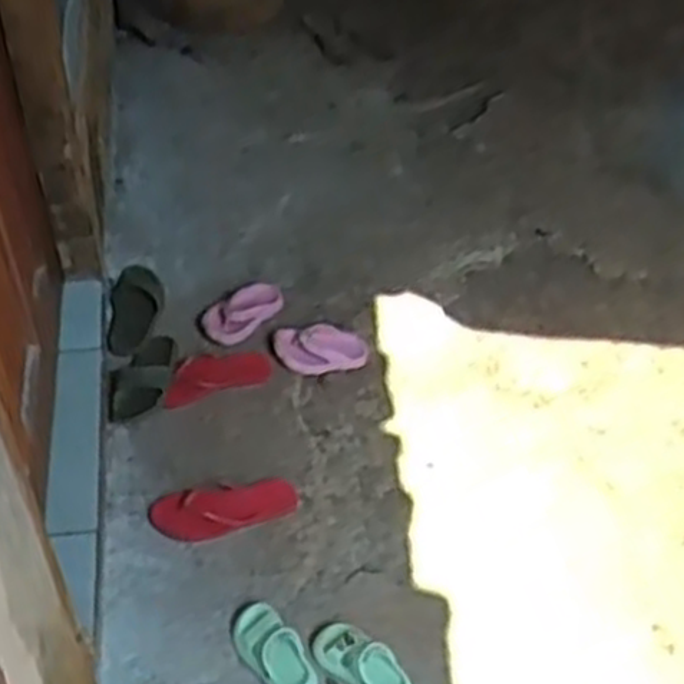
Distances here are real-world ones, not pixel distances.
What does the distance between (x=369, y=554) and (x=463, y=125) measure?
130.3cm

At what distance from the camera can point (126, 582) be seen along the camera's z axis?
166.8 cm

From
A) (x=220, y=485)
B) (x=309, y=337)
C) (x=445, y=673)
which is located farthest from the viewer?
(x=309, y=337)

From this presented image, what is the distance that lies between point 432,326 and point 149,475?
0.699 m

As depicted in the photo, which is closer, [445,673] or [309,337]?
[445,673]

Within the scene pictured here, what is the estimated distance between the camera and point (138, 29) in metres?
2.796

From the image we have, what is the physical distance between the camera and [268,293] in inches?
84.75

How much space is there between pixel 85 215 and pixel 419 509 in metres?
0.834

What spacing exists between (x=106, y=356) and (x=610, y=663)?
1043 mm

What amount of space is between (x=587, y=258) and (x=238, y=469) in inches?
39.40

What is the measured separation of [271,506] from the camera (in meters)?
1.804

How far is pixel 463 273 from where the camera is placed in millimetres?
2371

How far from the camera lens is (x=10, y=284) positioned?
1653 millimetres

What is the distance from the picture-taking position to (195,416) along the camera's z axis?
190.7 centimetres

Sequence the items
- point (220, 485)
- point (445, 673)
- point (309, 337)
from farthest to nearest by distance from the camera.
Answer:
point (309, 337)
point (220, 485)
point (445, 673)

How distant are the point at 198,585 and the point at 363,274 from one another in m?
0.813

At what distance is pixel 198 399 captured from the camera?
193.4 cm

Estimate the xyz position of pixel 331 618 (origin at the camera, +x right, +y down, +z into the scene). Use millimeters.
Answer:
(-16, 451, 1704)

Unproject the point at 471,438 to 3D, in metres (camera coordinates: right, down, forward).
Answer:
(0.246, 0.185, 2.039)

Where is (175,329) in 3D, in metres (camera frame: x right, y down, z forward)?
(-0.322, -0.024, 2.041)

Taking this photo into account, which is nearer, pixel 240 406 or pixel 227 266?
pixel 240 406

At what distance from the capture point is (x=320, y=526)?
1.811 metres
